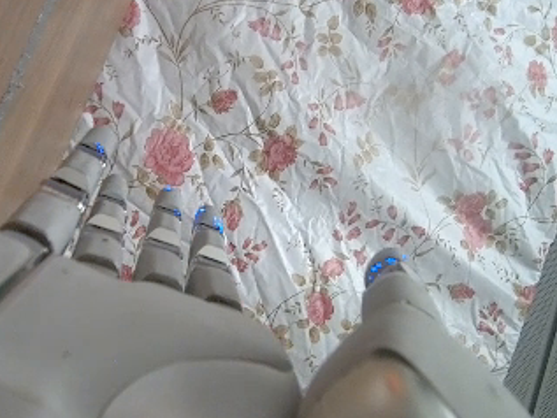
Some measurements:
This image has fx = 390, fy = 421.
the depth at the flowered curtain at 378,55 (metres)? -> Approx. 0.67 metres.
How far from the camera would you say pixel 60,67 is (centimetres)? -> Approx. 36 centimetres.
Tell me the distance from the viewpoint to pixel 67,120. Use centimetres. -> Approx. 46 centimetres.
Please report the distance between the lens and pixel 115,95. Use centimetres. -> Approx. 54 centimetres.
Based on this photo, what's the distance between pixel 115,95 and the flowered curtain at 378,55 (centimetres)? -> Approx. 42 centimetres.
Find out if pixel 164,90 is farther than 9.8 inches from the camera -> Yes.
